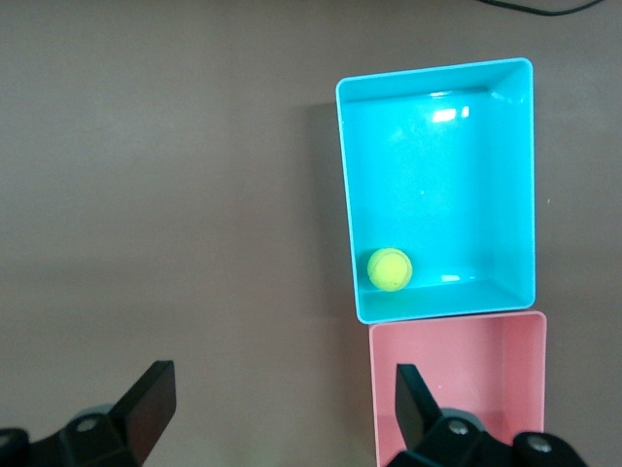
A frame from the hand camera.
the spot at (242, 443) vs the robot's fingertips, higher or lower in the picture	Lower.
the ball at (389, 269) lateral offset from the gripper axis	5 inches right.
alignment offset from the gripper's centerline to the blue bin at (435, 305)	7 inches right, 3 inches down.
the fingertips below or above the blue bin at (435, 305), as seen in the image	Below.
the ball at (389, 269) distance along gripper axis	14 inches.
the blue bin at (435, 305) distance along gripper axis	14 inches.
